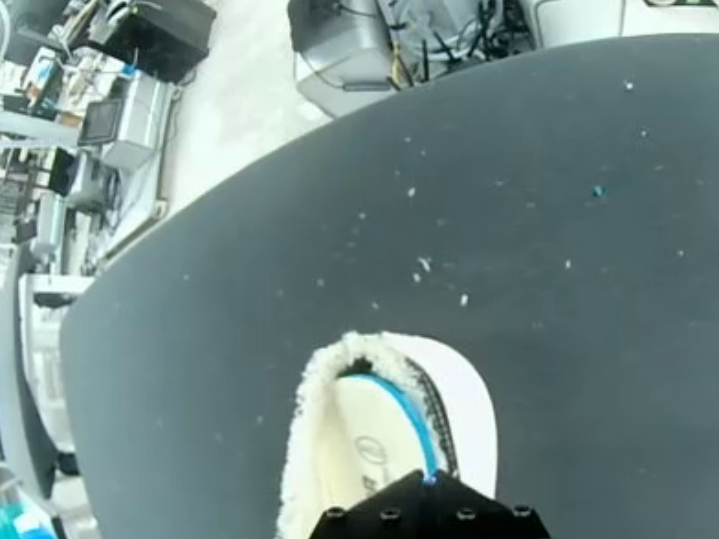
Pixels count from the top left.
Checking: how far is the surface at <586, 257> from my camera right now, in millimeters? 144 millimeters.
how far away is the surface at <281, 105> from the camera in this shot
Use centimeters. 132.5 centimeters.
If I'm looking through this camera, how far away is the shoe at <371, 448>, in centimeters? 13.2 centimeters.
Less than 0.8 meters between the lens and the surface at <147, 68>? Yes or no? No.
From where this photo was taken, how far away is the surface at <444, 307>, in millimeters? 172 millimeters.
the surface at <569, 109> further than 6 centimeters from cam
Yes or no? Yes.
